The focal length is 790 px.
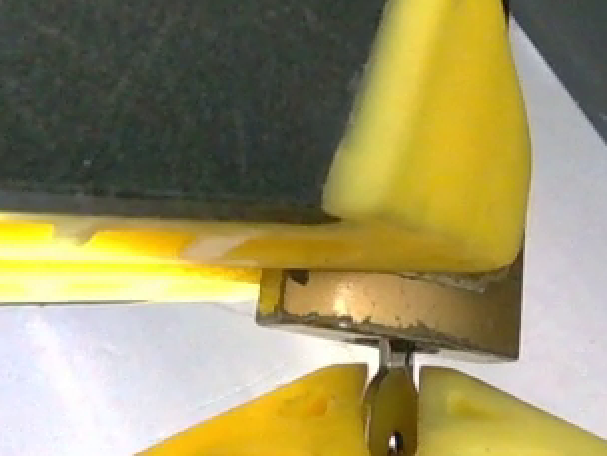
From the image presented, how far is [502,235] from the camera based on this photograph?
8.1cm

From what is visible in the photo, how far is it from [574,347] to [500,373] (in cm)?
1.4

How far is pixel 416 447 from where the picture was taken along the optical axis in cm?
7.6

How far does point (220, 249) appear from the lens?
0.066 metres

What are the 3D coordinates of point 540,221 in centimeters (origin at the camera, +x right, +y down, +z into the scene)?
(4.4, -0.1, 14.5)

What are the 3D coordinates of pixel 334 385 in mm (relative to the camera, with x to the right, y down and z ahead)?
(4, 17, 88)

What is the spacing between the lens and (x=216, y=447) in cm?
7.7

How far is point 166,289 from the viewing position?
0.297 ft

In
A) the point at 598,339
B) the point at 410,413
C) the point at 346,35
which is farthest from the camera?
the point at 598,339

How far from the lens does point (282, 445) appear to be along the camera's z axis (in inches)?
3.00

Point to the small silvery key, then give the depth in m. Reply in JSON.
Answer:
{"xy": [388, 417], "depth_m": 0.083}

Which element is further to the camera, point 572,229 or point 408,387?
point 572,229

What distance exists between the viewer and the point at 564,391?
13.6cm

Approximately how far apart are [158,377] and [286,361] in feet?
0.080

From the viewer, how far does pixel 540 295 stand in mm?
141

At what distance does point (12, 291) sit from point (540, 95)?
106 millimetres

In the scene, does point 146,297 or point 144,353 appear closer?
point 146,297

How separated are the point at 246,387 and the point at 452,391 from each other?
70 millimetres
